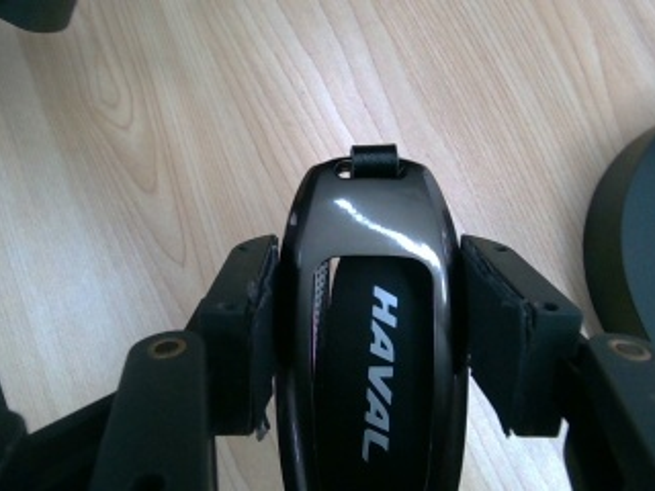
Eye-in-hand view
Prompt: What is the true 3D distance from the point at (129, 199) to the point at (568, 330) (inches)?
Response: around 8.1 inches

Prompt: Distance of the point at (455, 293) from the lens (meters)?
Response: around 0.081 meters

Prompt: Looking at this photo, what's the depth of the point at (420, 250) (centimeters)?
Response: around 7.7 centimeters

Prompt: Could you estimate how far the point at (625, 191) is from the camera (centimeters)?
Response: around 18.2 centimeters

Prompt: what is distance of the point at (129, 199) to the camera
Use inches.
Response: around 8.6 inches

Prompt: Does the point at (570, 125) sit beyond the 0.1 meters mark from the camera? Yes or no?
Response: yes

